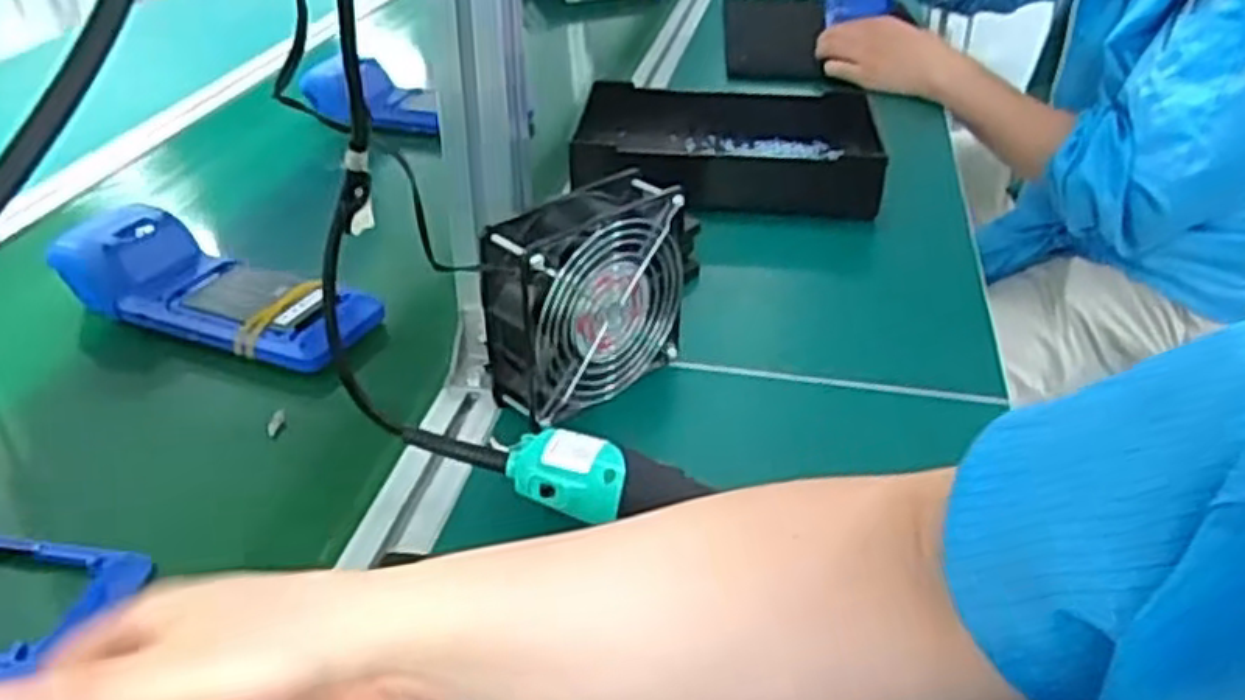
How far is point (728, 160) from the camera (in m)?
0.83
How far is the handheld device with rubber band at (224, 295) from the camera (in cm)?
65.9
